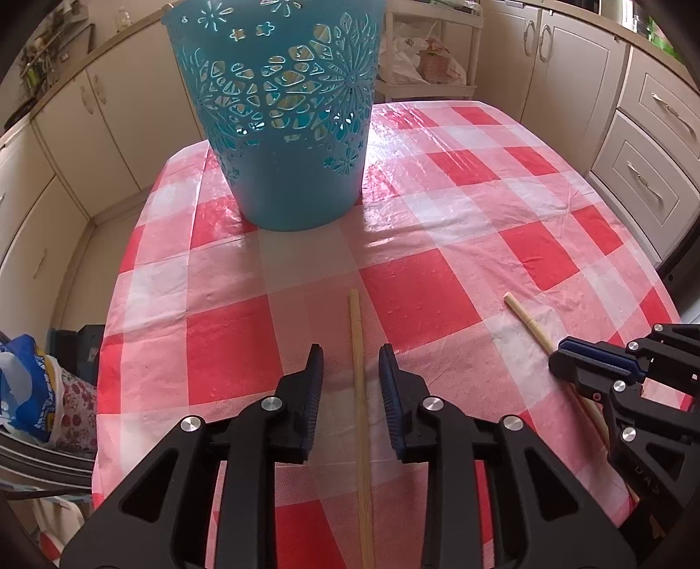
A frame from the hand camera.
Q: Tell me the distance from the viewpoint to the blue basket. Report lengths in cm.
A: 11.1 cm
